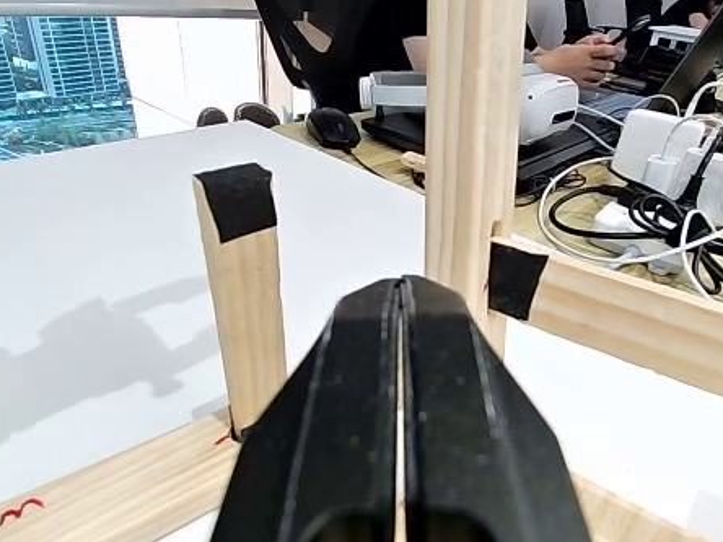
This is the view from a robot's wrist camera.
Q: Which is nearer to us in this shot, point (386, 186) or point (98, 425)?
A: Point (98, 425).
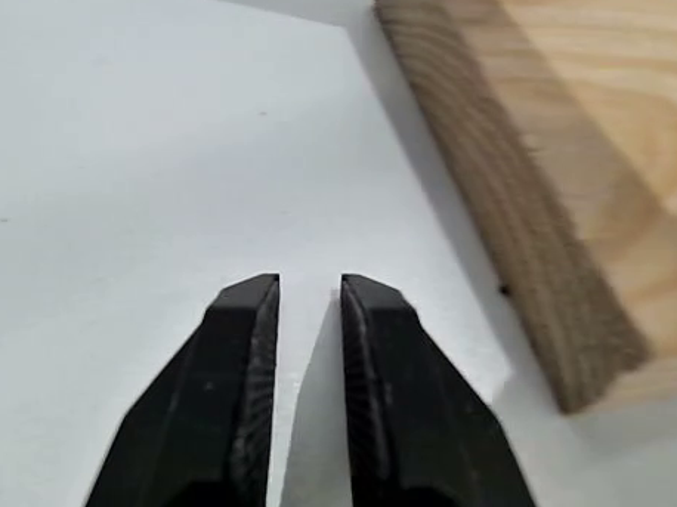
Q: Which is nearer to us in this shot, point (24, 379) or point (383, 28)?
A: Point (24, 379).
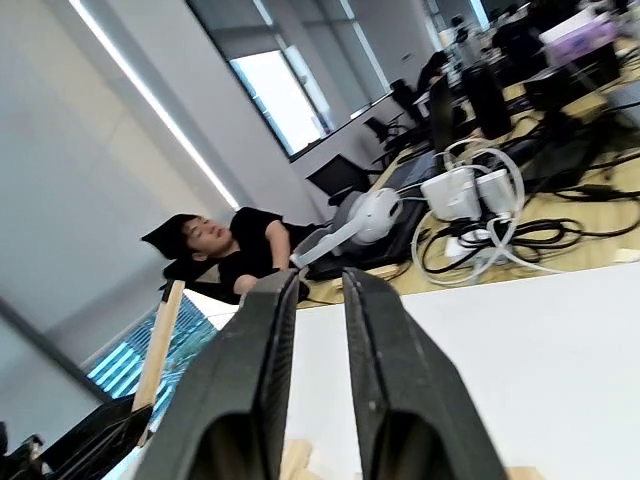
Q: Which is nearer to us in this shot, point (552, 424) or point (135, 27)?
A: Point (552, 424).
